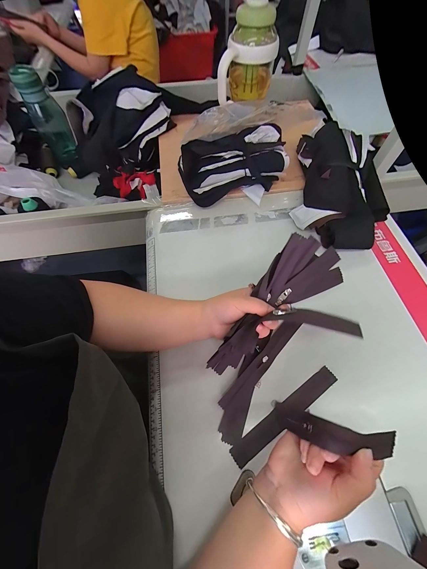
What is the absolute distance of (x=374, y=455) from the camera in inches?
8.53

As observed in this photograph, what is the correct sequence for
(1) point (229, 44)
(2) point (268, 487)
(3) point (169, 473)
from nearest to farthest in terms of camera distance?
(2) point (268, 487) → (3) point (169, 473) → (1) point (229, 44)

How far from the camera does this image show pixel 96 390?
0.668 ft

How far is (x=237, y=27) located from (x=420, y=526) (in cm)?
86.8

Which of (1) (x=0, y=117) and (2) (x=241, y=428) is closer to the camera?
(2) (x=241, y=428)

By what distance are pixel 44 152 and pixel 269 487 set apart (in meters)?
1.015

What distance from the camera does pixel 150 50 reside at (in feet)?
3.452

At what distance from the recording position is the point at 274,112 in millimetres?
471

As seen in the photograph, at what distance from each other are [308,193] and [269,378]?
1.301ft

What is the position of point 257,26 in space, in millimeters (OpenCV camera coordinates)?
(90, -532, 463)

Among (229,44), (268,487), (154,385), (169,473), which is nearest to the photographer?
(268,487)

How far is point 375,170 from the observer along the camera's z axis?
1.637 ft

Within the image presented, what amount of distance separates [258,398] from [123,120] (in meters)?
0.771

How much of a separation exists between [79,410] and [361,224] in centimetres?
50.3

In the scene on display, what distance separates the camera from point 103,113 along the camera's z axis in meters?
0.623

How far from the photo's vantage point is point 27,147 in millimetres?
680

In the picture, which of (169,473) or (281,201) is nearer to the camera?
(169,473)

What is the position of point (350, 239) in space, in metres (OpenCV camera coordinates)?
(0.258, -0.085, 0.423)

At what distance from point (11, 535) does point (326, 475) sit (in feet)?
0.810

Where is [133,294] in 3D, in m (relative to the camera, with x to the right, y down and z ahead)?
(-0.126, 0.016, 0.355)

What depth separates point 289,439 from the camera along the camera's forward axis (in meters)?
0.256

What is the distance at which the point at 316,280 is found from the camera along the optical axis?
33.1cm

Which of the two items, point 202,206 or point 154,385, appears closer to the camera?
point 154,385
